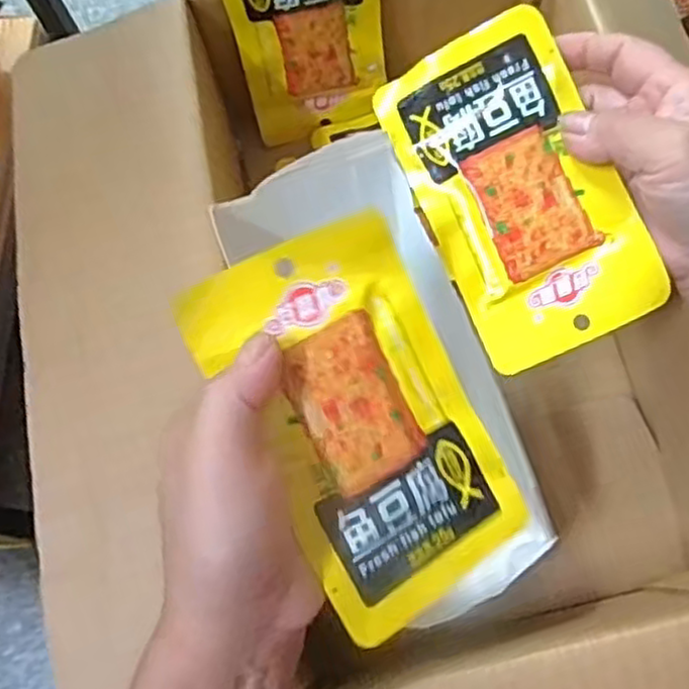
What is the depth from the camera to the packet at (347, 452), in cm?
28.5
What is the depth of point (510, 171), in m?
0.335
